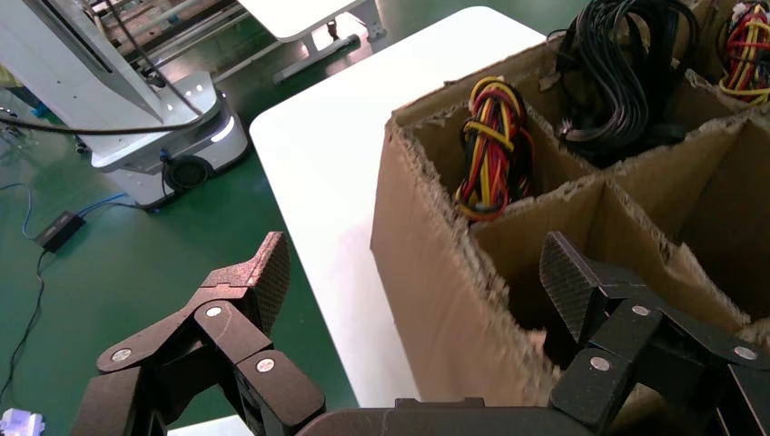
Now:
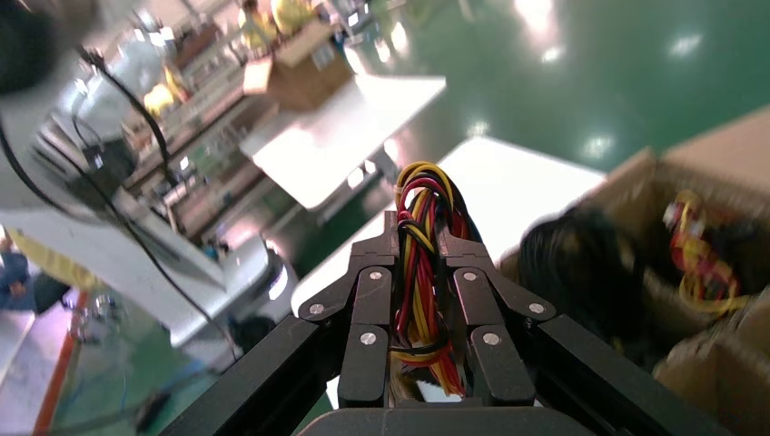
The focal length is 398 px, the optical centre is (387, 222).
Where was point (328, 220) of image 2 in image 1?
[286, 77]
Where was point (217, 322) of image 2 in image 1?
[148, 155]
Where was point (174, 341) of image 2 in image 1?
[96, 165]
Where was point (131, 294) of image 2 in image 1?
[46, 101]
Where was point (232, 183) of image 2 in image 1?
[183, 4]
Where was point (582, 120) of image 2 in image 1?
hidden
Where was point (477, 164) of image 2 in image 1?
[475, 30]
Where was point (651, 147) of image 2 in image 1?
hidden
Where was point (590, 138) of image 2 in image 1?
hidden
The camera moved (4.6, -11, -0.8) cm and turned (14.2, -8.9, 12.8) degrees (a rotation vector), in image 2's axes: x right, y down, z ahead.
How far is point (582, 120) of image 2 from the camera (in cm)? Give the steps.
Match in image 1: hidden, so can't triangulate
Depth ≈ 176.1 cm
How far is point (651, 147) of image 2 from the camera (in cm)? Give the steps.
Match in image 1: hidden, so can't triangulate
Depth ≈ 146.2 cm
